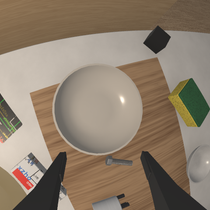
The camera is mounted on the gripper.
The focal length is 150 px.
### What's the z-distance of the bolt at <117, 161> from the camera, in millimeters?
243 millimeters

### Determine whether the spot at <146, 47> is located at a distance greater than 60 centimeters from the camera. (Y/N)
N

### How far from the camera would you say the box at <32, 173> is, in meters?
0.195 meters

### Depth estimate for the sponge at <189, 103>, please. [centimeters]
26.0 centimeters

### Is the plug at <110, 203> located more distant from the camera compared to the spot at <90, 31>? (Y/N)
N

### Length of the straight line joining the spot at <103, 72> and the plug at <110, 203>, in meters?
0.222 meters

